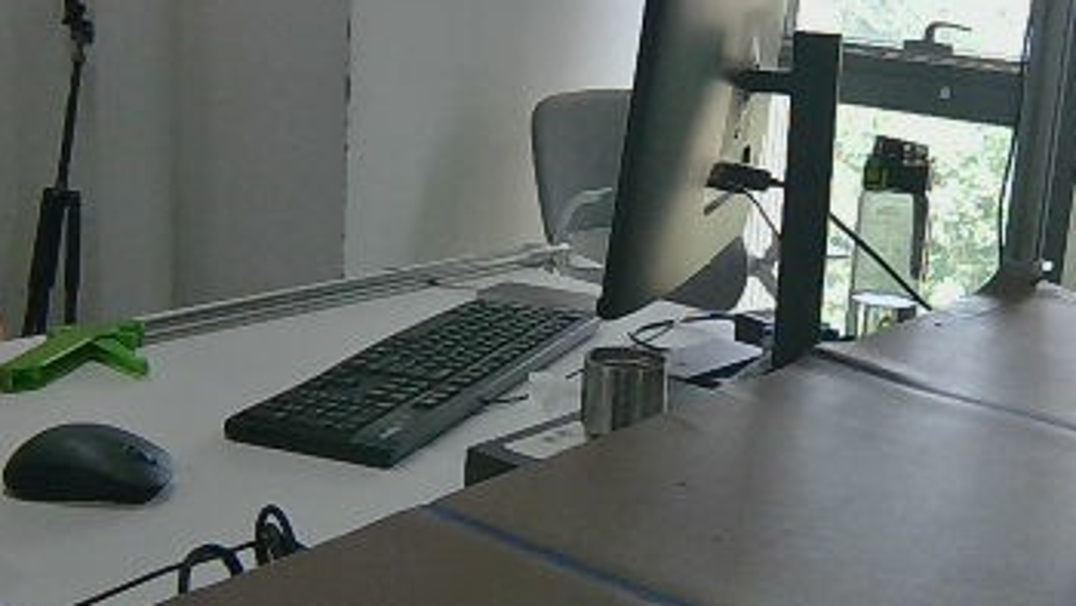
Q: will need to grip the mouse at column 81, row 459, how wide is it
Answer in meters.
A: 0.056 m
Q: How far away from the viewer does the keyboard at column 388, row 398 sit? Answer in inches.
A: 45.5 in
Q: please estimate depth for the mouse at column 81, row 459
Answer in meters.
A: 0.961 m
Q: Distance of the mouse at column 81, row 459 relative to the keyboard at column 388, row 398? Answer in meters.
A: 0.254 m
